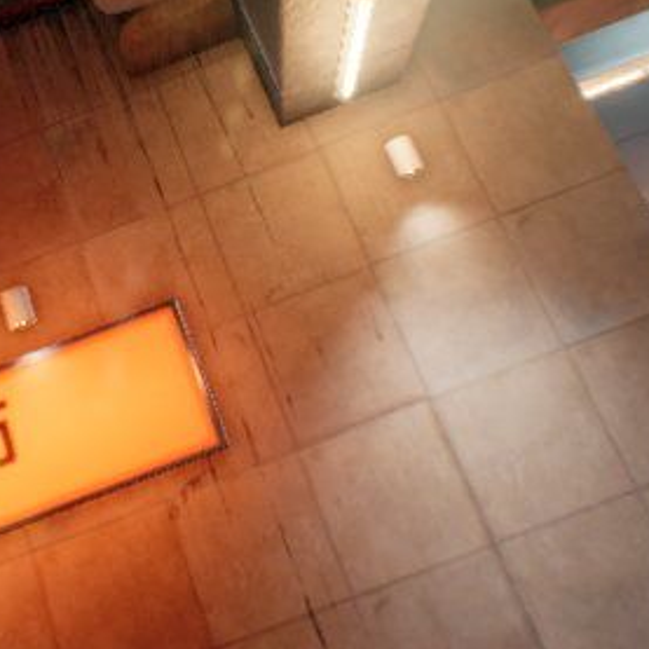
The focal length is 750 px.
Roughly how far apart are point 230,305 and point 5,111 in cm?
372

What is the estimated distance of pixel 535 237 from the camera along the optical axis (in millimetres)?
8706

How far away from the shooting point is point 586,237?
8743mm

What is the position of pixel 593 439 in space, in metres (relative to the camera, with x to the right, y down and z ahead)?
(2.62, 1.06, 8.54)

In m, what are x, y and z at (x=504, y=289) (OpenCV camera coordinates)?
(1.86, -0.46, 8.63)

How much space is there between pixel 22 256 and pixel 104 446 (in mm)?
2390

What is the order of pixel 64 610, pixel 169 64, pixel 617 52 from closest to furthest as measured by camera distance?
pixel 64 610 → pixel 169 64 → pixel 617 52

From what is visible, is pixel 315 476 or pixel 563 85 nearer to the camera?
pixel 315 476

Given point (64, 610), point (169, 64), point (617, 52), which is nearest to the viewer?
point (64, 610)

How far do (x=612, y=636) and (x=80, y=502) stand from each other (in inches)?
209

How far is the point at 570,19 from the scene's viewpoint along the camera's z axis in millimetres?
13738

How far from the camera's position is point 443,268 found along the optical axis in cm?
861

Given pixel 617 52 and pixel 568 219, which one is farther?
pixel 617 52

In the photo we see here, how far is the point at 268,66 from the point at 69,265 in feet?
10.6

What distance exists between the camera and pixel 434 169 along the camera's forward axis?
8.72 m

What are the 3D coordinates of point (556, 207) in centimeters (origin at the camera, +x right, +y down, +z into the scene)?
(247, -136, 876)

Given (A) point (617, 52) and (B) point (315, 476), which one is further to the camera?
(A) point (617, 52)

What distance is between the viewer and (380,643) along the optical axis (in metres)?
8.21

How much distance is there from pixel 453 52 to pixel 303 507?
541 centimetres

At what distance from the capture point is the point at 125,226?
8437mm

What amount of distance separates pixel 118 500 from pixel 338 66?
16.8 ft

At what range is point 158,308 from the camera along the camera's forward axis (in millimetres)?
8182

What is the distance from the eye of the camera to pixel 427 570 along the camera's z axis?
8.31 meters
